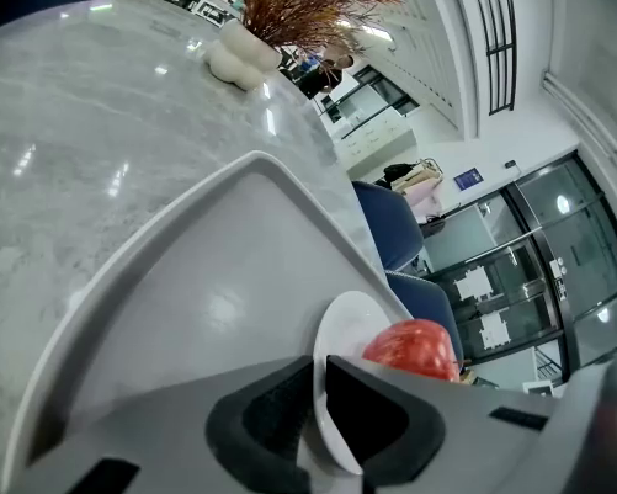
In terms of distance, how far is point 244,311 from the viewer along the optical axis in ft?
0.318

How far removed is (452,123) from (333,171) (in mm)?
4168

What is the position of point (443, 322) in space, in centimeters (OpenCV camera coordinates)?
(38.9, 20.9, 42.9)

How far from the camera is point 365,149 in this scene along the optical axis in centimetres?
340.2

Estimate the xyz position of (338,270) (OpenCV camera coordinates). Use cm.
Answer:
(3.0, 2.4, 18.6)

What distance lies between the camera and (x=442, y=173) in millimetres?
2526

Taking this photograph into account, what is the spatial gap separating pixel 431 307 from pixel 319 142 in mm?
537

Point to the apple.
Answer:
[413,348]

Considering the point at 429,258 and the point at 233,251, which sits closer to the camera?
the point at 233,251

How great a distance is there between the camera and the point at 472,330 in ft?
7.213

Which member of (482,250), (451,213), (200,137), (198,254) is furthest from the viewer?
(451,213)

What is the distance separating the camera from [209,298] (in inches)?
3.39

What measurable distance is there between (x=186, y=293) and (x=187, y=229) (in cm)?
3.6

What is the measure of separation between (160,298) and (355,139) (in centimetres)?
431.9

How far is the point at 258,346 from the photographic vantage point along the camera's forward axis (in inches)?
3.64

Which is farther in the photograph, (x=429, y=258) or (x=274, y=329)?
(x=429, y=258)

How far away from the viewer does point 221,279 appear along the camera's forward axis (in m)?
0.096

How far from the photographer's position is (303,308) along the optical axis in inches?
5.13
